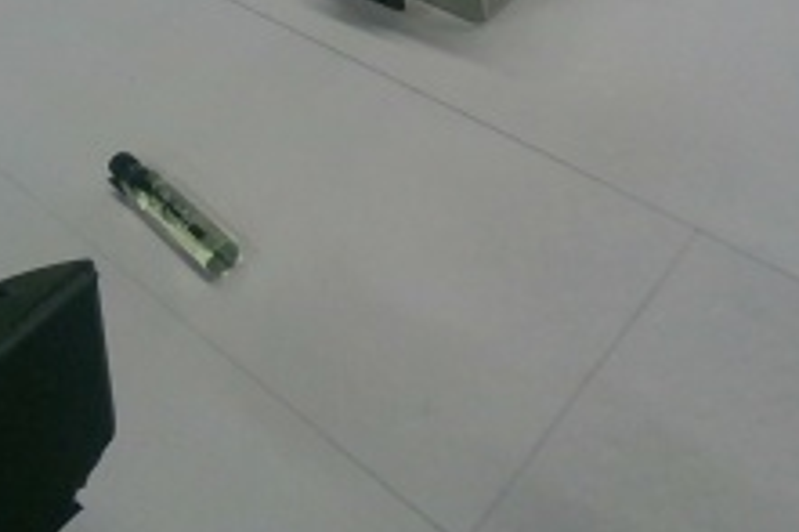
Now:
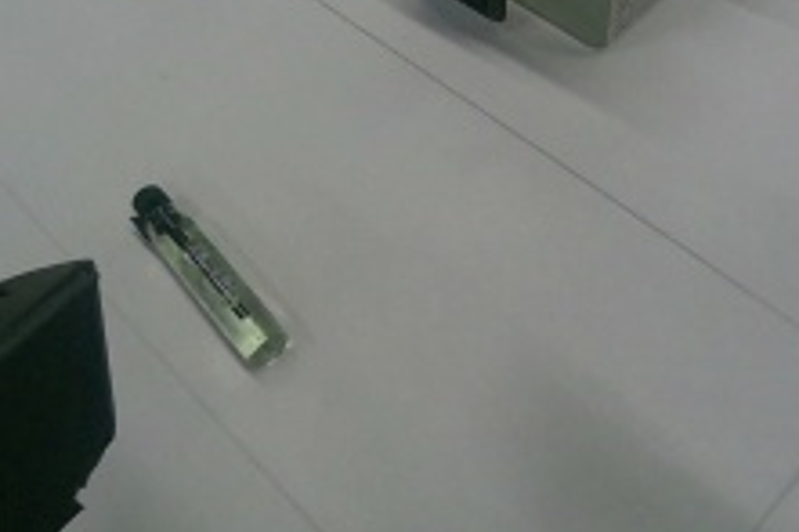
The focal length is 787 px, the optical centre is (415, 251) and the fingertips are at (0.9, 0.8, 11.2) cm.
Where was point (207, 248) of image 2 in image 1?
[170, 190]
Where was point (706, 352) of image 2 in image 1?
[571, 228]
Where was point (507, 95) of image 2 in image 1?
[409, 64]
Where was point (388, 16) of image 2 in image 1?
[313, 18]
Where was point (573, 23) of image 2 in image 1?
[456, 4]
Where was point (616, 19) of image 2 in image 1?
out of view
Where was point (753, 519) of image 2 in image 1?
[608, 342]
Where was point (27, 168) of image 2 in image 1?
[20, 155]
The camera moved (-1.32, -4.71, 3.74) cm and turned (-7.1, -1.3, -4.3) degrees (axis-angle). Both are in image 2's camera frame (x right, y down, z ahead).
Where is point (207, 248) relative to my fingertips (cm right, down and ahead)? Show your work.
Same point in image 1: (170, 190)
Lens distortion: small
Without the rotation = (170, 190) rotated by (7.1, 1.3, 4.3) degrees = (194, 73)
Parallax in y = 73 − 248 = -175 px
Pixels from centre = 73 − 251 = -178 px
Depth = (focal length × move down − pixels from centre × move ahead) / parallax = (787 × (-4.71) − (-178) × 3.74) / (-175) = (-3706.77 − (-665.72)) / (-175) = -3041.05 / (-175) = 17.4 cm
Right of the camera = (x − centre x) × depth / focal length = (207 − 415) × 17.4 / 787 = -4.6 cm
Down from the camera = (y − centre y) × depth / focal length = (248 − 251) × 17.4 / 787 = -0.1 cm
Offset = (right, down, depth) − fingertips = (-4.6, -0.1, 17.4) − (0.9, 0.8, 11.2) = (-5.5, -0.9, 6.2) cm
Between the fingers? no
